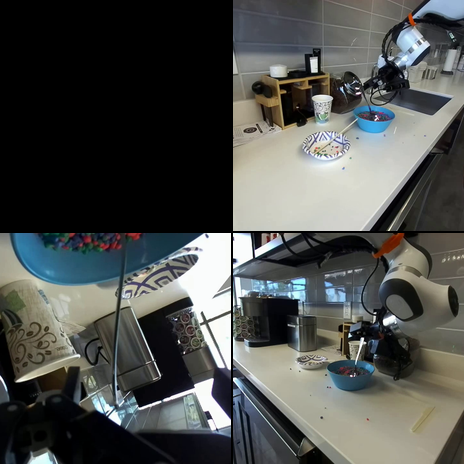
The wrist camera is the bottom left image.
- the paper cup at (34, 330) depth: 0.283 m
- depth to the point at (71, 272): 0.200 m
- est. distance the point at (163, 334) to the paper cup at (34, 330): 0.716 m
